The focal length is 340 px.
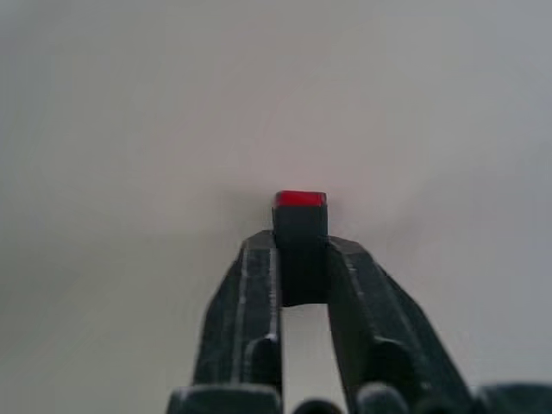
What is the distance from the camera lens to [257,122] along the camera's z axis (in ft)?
0.362

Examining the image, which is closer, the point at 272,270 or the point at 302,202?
the point at 272,270

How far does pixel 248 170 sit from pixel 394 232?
5.0cm

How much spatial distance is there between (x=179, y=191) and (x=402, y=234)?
0.072 meters

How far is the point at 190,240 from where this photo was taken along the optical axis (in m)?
0.104

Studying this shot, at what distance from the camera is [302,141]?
0.362 ft

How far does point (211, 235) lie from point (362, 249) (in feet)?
0.150

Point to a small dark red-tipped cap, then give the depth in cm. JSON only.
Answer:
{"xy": [300, 216], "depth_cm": 9.4}

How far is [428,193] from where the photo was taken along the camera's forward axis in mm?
112

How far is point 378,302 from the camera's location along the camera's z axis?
2.60 inches

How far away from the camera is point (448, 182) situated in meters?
0.113

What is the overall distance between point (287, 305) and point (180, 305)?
0.104 feet

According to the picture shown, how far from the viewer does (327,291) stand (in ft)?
0.308

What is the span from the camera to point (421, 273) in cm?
10.8

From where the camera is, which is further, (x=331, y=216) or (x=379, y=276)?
(x=331, y=216)

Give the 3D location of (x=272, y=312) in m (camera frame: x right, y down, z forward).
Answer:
(0.000, 0.019, 0.062)

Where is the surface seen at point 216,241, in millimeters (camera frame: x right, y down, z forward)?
(-17, 10, 105)

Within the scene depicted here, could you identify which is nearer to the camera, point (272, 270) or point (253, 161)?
point (272, 270)
